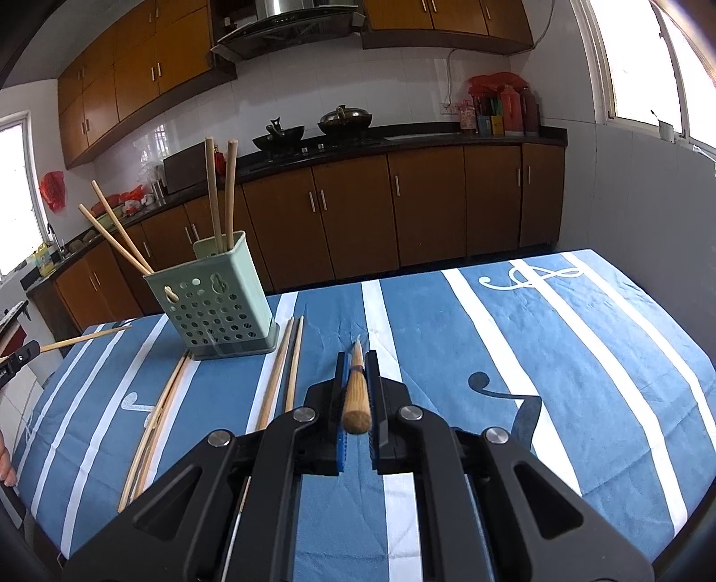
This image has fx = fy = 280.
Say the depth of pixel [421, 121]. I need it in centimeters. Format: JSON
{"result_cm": 161.9}
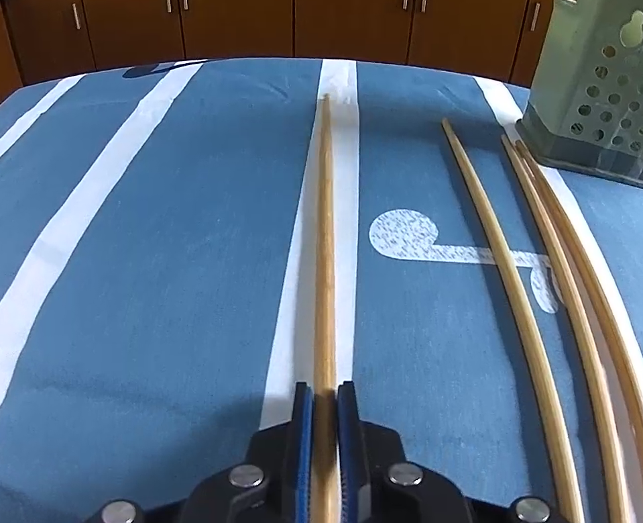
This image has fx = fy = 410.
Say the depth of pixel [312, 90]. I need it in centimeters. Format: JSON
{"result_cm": 28.3}
